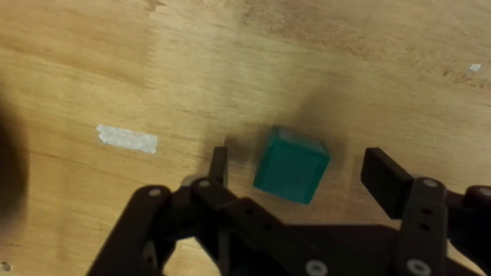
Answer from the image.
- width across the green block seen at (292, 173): 0.035 metres
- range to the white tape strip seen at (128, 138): 0.186 metres
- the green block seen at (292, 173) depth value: 0.155 metres
